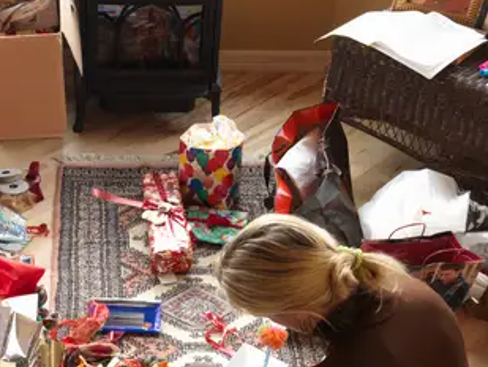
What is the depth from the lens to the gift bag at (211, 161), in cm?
270.5
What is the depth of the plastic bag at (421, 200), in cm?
245.1
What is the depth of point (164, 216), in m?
2.604
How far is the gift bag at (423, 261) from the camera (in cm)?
217.2
